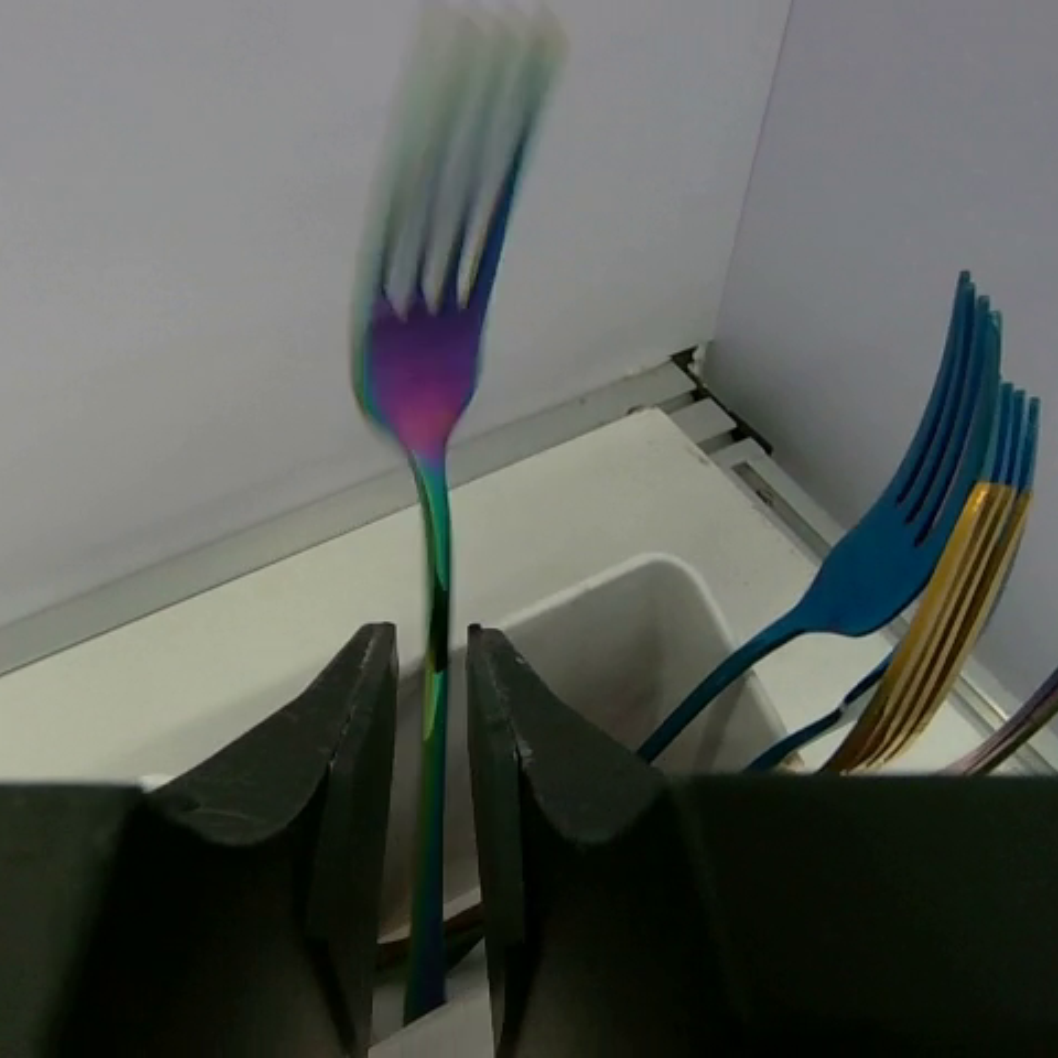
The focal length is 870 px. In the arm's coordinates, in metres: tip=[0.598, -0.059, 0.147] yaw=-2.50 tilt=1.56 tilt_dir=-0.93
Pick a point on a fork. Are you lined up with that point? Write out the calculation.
Fork: pixel (878, 567)
Going straight down, the gripper lands at: (456, 904)
Gap right in the image: about 0.075 m
Gap up in the image: about 0.007 m
Image right, in the arm's axes = (cos(yaw), sin(yaw)) = (cos(-2.50), sin(-2.50)) = (-0.801, -0.598)
Image up, in the arm's axes = (-sin(yaw), cos(yaw)) = (0.598, -0.801)
Move = gap right * image right + gap up * image up = 0.075 * (-0.801, -0.598) + 0.007 * (0.598, -0.801) = (-0.056, -0.050) m
Goal = tip + move = (0.598, -0.059) + (-0.056, -0.050) = (0.542, -0.109) m
Distance to move = sqrt((-0.056)^2 + (-0.050)^2) = 0.075 m
Lined up (within 0.02 m)? 0.075 >= 0.02, so no
